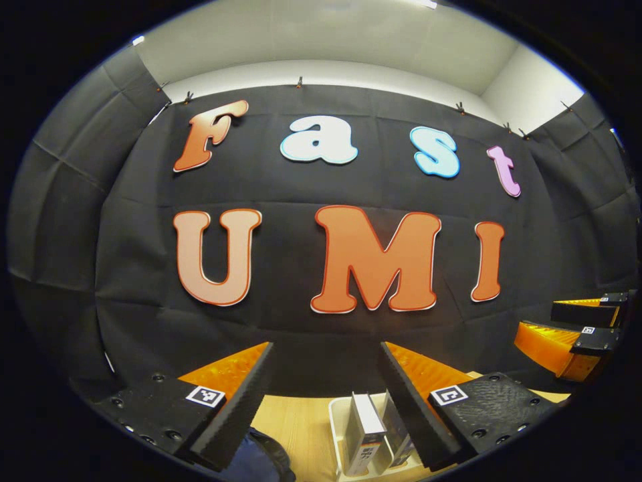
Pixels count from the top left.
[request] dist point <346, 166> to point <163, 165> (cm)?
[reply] 70.4 cm or so.
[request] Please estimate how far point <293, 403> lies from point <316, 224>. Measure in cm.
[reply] Close to 66.6 cm.
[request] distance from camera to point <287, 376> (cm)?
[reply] I'd say 54.7 cm.
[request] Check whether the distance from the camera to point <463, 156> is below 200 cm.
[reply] yes
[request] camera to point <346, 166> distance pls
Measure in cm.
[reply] It's 60.6 cm away.
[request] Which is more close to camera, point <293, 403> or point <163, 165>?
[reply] Point <293, 403> sits closer.
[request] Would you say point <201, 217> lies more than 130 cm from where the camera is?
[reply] no
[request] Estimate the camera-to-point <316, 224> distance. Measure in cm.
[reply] 57.8 cm.
